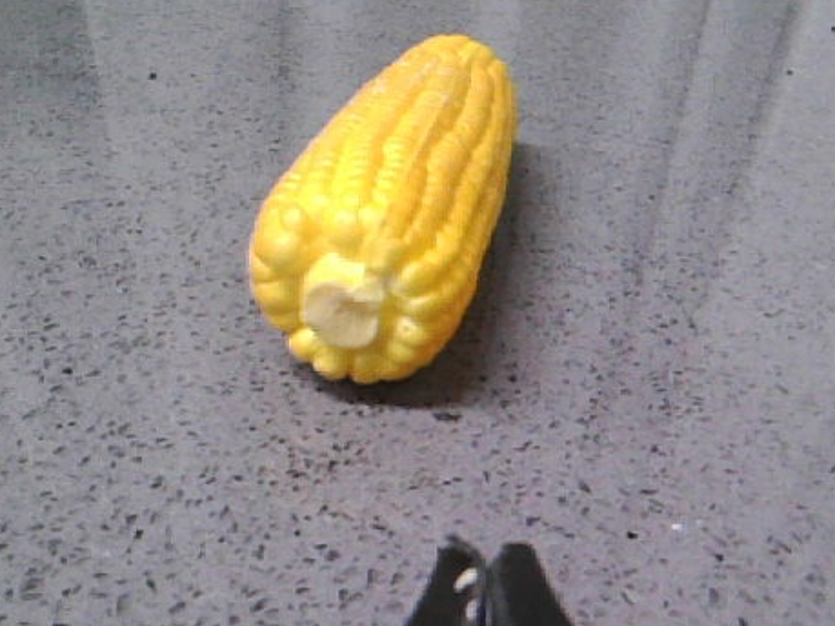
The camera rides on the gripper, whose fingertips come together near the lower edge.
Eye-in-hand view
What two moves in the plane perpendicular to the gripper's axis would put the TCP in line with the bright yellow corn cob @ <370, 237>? 2.4 cm left; 3.1 cm up
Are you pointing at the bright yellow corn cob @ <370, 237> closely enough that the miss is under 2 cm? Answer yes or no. no
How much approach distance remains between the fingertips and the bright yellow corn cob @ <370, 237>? 8.1 cm
